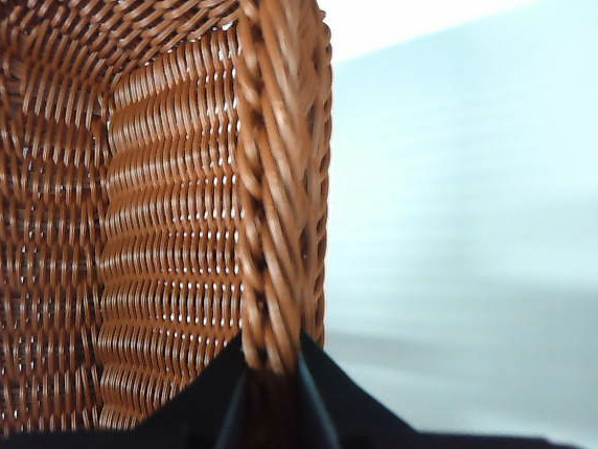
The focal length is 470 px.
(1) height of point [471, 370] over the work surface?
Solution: Point [471, 370] is 0 mm above the work surface.
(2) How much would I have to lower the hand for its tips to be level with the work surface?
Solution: The tool tip's height over the work surface is 160 mm.
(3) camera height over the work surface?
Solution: The camera is 269 mm above the work surface.
